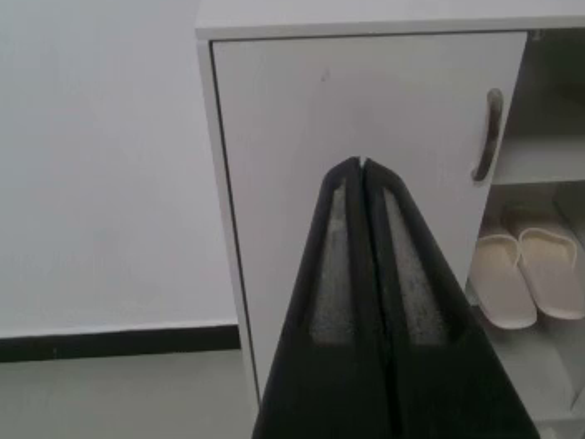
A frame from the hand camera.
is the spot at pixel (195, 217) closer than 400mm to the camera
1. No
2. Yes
1
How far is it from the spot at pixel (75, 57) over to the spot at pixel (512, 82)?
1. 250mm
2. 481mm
2
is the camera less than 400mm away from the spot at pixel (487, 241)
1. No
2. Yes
1
